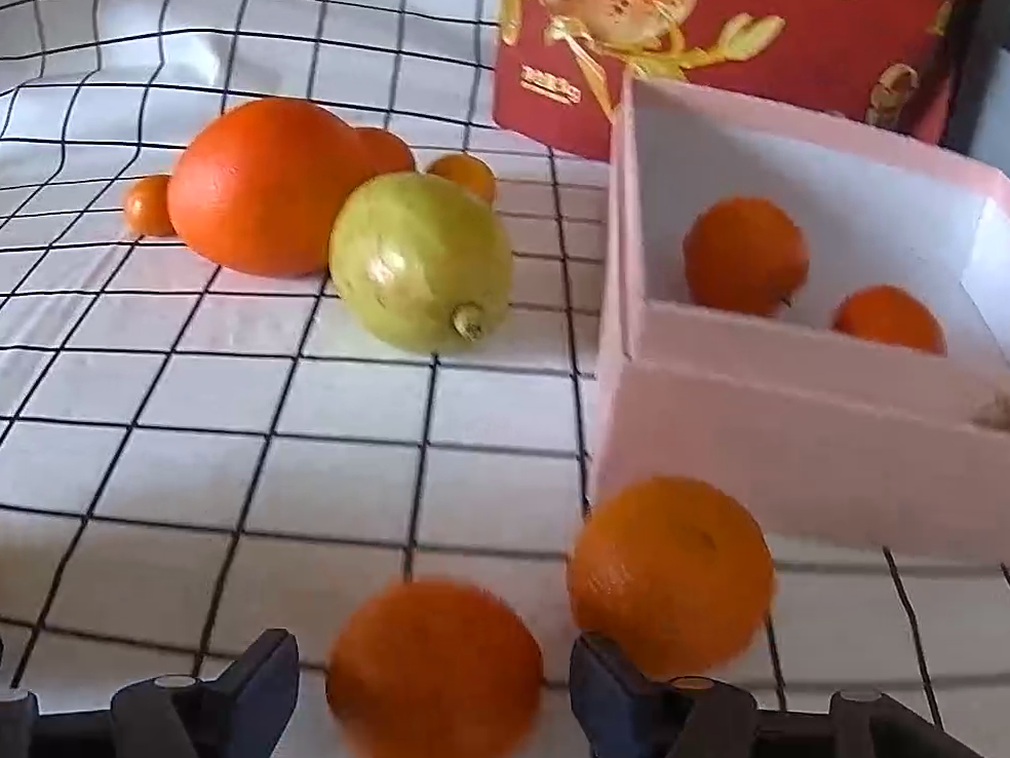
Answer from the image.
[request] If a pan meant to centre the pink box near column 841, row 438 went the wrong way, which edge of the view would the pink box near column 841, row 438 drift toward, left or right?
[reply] Right.
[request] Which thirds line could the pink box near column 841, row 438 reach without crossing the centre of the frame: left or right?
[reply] Right.
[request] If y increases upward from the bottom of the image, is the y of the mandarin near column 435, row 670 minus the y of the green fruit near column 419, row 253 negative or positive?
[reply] Negative.
